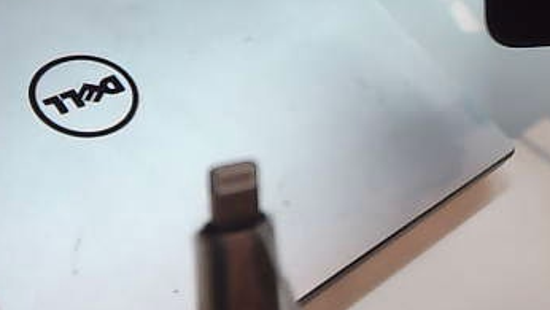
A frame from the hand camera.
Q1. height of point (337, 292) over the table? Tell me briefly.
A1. Its height is 0.000 m.

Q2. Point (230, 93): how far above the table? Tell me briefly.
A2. Its height is 0.020 m.

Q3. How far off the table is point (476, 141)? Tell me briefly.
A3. It's 0.019 m up.

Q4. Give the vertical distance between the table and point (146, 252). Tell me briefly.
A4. It's 0.019 m up.

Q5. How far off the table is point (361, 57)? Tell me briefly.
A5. It's 0.019 m up.

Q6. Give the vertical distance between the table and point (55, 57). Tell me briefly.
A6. Its height is 0.020 m.

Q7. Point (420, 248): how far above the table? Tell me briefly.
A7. It's 0.000 m up.

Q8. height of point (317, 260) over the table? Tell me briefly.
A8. It's 0.019 m up.

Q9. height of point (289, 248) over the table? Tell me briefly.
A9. Its height is 0.019 m.

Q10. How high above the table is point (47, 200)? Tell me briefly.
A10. It's 0.020 m up.

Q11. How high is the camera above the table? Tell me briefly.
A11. It's 0.254 m up.

